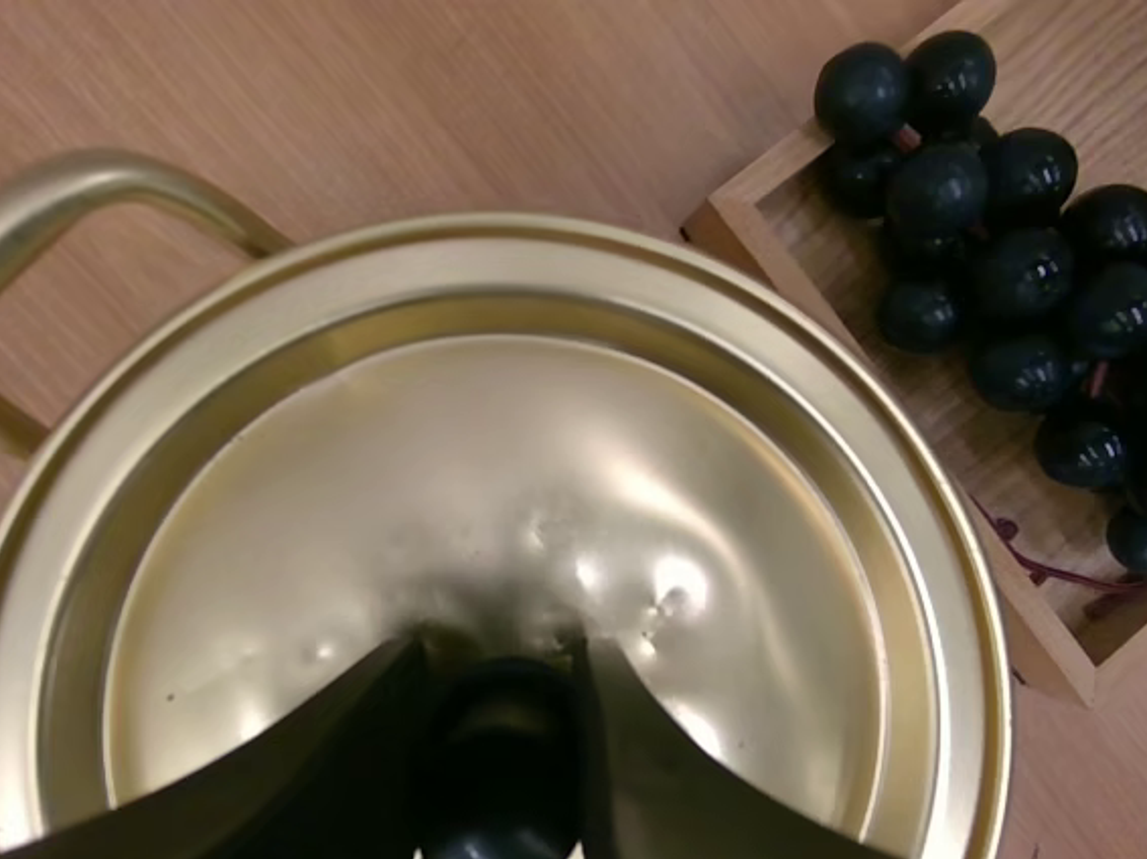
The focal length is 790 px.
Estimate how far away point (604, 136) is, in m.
0.20
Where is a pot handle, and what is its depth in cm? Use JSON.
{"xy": [49, 201], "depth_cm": 10.2}
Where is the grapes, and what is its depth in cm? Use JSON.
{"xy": [1032, 304], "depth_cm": 16.9}
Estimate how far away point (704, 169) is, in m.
0.21
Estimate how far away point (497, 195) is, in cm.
20.0
